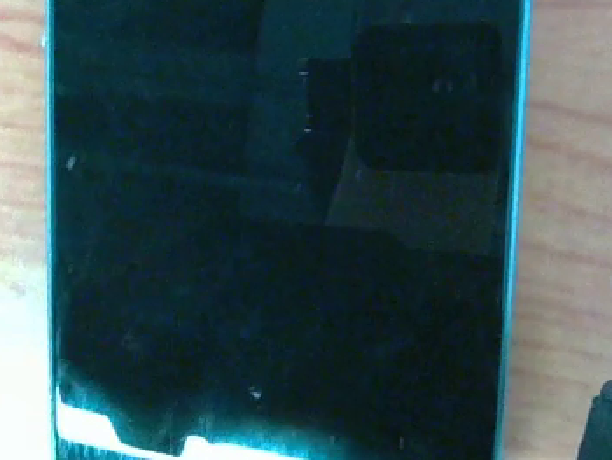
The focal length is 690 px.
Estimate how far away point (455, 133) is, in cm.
9.8
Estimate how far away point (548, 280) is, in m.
0.105
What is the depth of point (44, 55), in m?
0.114
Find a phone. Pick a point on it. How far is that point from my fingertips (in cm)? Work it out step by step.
Where the fingertips would meet: pixel (287, 399), depth ≈ 9.6 cm
Phone: pixel (287, 81), depth ≈ 10.1 cm
Ahead = object depth - fingertip depth = 10.1 - 9.6 = 0.5 cm
Right of the fingertips ≈ 0.0 cm
Down from the fingertips ≈ -4.5 cm
Straight-line distance = sqrt(ahead^2 + right^2 + down^2) = sqrt(0.5^2 + 0.0^2 + (-4.5)^2) = 4.5 cm
